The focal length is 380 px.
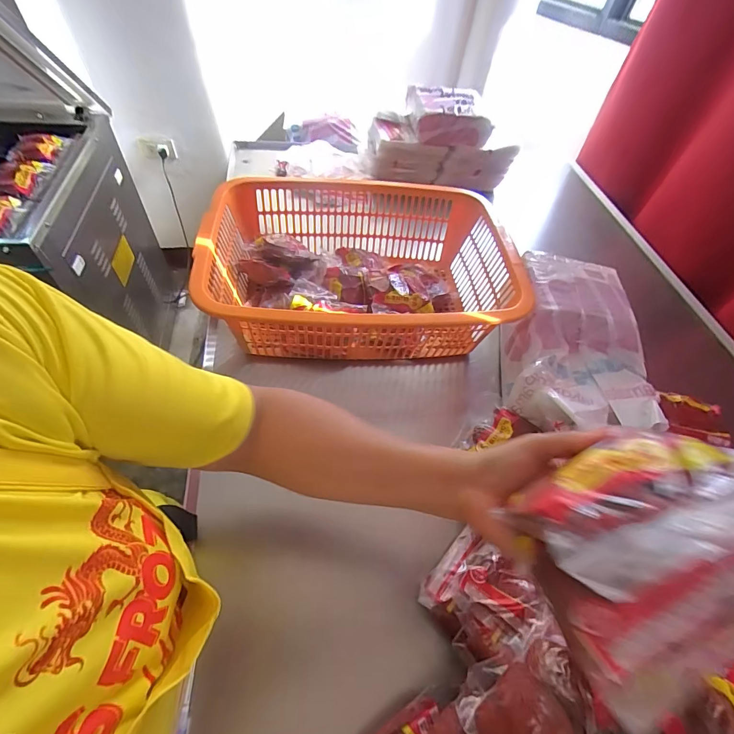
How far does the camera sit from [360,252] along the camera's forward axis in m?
0.817

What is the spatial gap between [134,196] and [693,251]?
170.3 centimetres

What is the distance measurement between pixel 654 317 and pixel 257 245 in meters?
0.919

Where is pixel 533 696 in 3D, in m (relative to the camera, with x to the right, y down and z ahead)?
(0.144, 0.285, 0.327)

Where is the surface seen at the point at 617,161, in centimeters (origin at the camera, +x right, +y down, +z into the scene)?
(78.4, -64.4, 118.1)

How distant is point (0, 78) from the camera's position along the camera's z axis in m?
0.959

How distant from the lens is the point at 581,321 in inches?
25.09

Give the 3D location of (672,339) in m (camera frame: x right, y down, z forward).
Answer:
(0.720, -0.065, 0.890)

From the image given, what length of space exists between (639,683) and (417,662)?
0.567m

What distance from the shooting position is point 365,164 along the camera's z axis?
3.354ft

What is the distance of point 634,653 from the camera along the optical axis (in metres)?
0.202

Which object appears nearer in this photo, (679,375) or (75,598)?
(75,598)

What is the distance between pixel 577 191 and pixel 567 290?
0.868 metres

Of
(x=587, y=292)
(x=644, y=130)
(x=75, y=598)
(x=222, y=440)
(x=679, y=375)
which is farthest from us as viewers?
(x=644, y=130)

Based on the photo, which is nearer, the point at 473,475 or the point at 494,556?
the point at 473,475

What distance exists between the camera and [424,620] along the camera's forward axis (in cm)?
66.5

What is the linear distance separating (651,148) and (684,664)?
54.54 inches

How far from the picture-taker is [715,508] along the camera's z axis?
0.677 feet

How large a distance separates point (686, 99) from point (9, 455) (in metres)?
1.501

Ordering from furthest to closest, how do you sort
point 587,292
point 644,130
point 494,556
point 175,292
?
point 175,292, point 644,130, point 587,292, point 494,556

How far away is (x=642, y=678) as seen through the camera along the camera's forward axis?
19.5cm

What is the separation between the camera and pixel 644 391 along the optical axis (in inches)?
23.66
